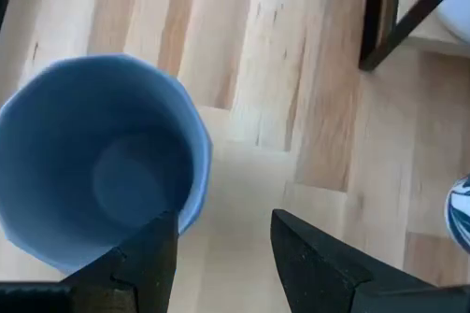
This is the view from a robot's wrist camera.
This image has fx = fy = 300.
Give your best guess for how wide the blue-grey mug is.
(A) 1.5 in (B) 2.2 in (C) 3.4 in (D) 1.0 in
(C)
What distance is the blue-grey mug from the camera at?
(A) 5.1 in (B) 7.8 in
(B)
